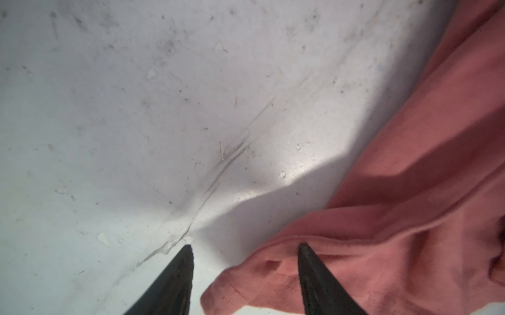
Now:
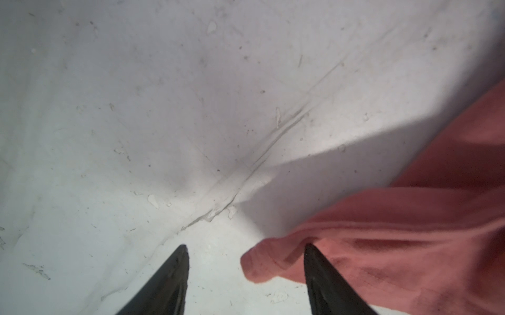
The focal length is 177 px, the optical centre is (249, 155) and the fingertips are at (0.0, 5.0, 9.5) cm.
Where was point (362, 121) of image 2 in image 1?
[296, 151]
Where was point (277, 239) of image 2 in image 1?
[236, 266]
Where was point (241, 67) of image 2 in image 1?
[183, 108]
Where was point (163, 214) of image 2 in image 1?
[116, 251]
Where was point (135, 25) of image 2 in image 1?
[73, 70]
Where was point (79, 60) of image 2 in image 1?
[10, 103]
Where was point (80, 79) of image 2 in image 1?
[12, 121]
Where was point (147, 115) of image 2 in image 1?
[91, 154]
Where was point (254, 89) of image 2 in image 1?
[198, 127]
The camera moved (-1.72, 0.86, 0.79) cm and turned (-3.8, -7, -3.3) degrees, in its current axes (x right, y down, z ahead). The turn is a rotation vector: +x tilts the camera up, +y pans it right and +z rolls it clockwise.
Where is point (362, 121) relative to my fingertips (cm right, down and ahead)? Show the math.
Same point in image 1: (296, 151)
Lens distortion: small
With the camera's turn undone = (296, 151) rotated by (3.8, 7, 3.3) degrees = (321, 142)
Parallax in x = 321 − 362 = -41 px
Pixels from centre = 321 − 249 = 72 px
Depth = (focal length × move right − pixels from centre × move ahead) / parallax = (177 × (-1.72) − 72 × 0.79) / (-41) = (-304.44 − 56.88) / (-41) = -361.32 / (-41) = 8.8 cm
Right of the camera = (x − centre x) × depth / focal length = (362 − 249) × 8.8 / 177 = 5.6 cm
Down from the camera = (y − centre y) × depth / focal length = (121 − 155) × 8.8 / 177 = -1.7 cm
From the fingertips = (right, down, depth) − fingertips = (5.6, -1.7, 8.8) − (0.0, 5.0, 9.5) = (5.6, -6.7, -0.7) cm
If I closed now, would that point be between the fingertips? no
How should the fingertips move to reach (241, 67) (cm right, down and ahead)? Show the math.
Same point in image 1: (183, 108)
Lens distortion: small
With the camera's turn undone = (183, 108) rotated by (3.8, 7, 3.3) degrees = (209, 94)
Parallax in x = 209 − 241 = -32 px
Pixels from centre = 209 − 249 = -40 px
Depth = (focal length × move right − pixels from centre × move ahead) / parallax = (177 × (-1.72) − (-40) × 0.79) / (-32) = (-304.44 − (-31.6)) / (-32) = -272.84 / (-32) = 8.5 cm
Right of the camera ≈ -0.4 cm
Down from the camera ≈ -3.9 cm
From the fingertips = (right, down, depth) − fingertips = (-0.4, -3.9, 8.5) − (0.0, 5.0, 9.5) = (-0.4, -8.9, -1.0) cm
If I closed now, would that point be between the fingertips? no
